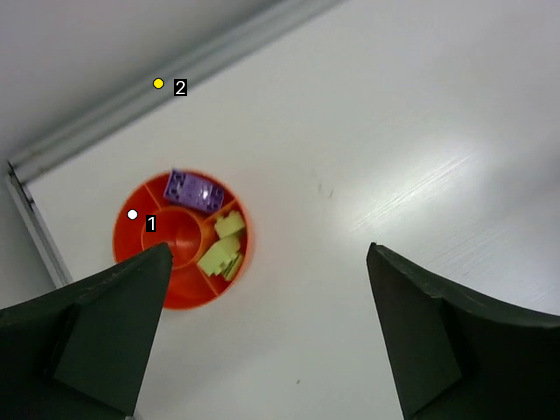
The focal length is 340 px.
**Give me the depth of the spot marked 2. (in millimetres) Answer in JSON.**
{"value_mm": 488}

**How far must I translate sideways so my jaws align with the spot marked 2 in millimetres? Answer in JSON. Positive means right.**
{"right_mm": -168}

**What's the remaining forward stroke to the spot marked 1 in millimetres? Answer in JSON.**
{"value_mm": 163}

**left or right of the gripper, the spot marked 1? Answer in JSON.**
{"value": "left"}

